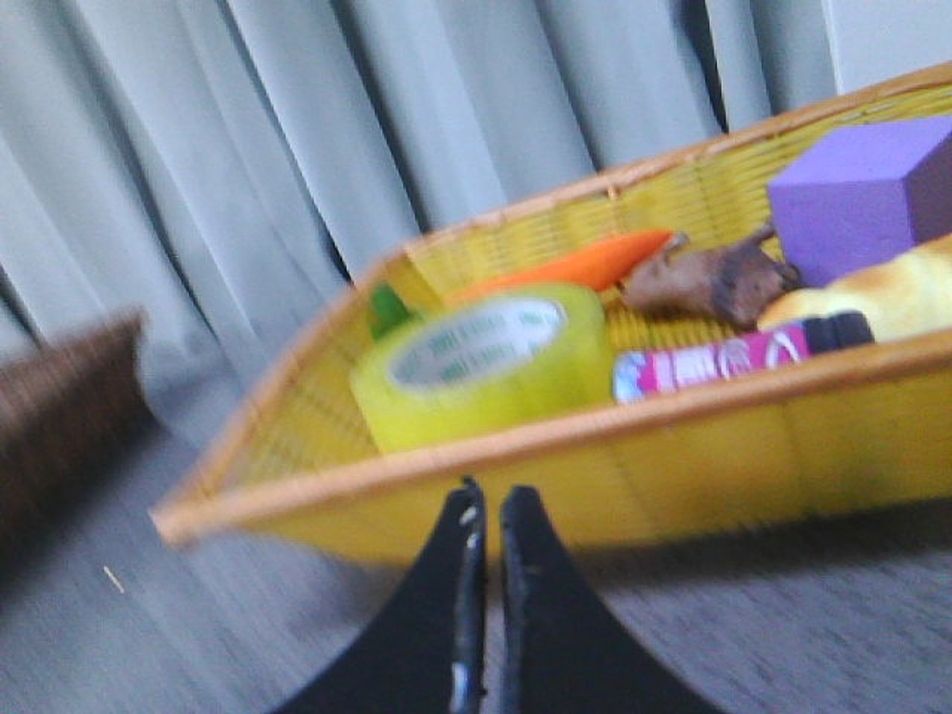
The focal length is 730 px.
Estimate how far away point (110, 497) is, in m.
0.457
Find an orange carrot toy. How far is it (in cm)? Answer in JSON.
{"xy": [597, 267], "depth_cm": 40.0}
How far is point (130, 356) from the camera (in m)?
0.548
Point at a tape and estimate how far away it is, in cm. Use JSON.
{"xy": [497, 353], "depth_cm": 35.7}
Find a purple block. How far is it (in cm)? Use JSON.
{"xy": [867, 194], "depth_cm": 30.6}
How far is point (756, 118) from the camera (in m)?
0.589
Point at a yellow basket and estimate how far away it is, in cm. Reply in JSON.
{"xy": [841, 432], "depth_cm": 18.7}
